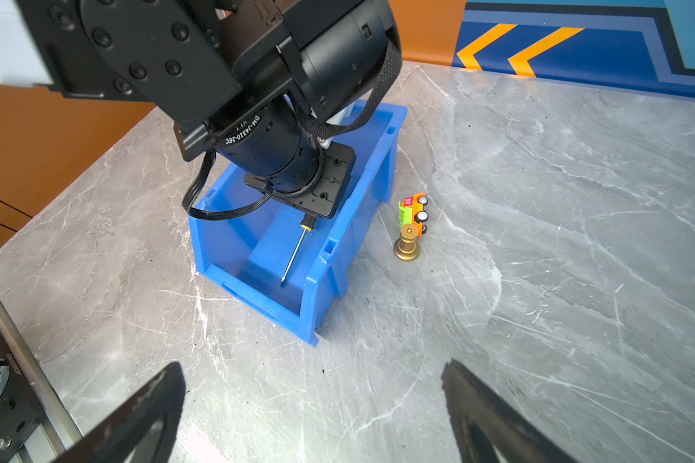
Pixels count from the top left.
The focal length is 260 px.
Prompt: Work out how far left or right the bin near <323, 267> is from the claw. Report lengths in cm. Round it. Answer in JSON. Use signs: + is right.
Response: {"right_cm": 1}

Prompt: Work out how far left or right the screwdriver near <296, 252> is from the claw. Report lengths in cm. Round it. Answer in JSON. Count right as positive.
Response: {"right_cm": -2}

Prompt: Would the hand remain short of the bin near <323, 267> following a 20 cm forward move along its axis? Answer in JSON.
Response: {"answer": false}

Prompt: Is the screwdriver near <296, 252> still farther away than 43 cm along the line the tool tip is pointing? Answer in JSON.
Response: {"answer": false}

